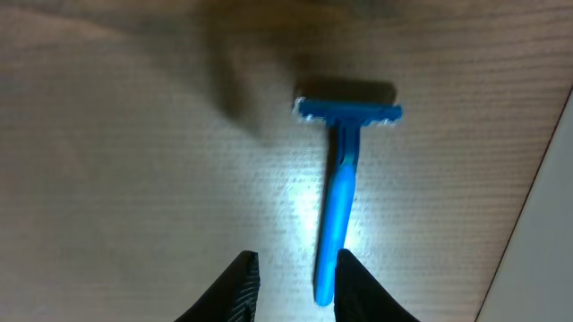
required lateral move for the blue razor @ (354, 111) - right
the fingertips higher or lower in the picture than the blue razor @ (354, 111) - lower
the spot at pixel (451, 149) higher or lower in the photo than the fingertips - higher
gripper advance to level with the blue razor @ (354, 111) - 4 cm
